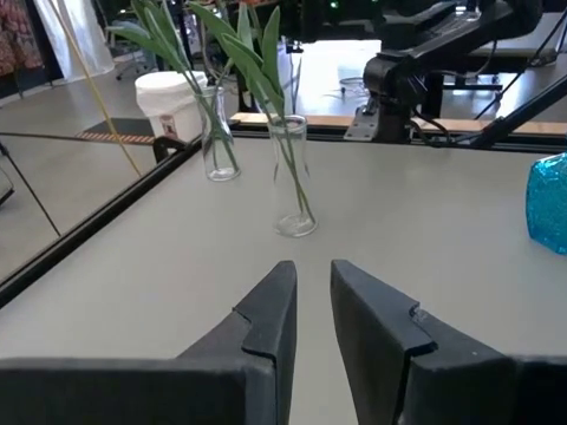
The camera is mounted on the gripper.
distance from camera to point x=326, y=388 (inches):
12.0
sensor-to-point x=223, y=230 distance (inches):
20.0
point x=219, y=123 depth estimate (inches):
23.9
point x=57, y=56 z distance from camera (inches):
193.2
camera-to-point x=100, y=41 distance (inches):
210.9
spatial distance point x=88, y=191 to point x=223, y=230 (inches):
91.0
depth reading for point x=88, y=191 (inches):
97.5
depth reading for point x=442, y=149 (inches):
25.0
